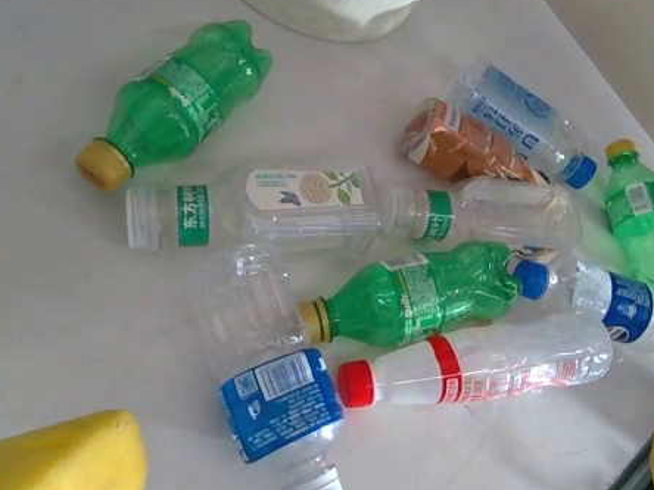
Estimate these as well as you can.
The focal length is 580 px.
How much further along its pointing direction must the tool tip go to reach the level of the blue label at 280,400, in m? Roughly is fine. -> Approx. 0.17m.
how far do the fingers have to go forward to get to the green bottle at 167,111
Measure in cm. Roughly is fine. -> Approx. 29cm.
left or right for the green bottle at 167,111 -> Left.
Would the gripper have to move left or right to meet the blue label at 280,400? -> Left.
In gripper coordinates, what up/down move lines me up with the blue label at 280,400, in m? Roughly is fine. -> Down by 0.15m.
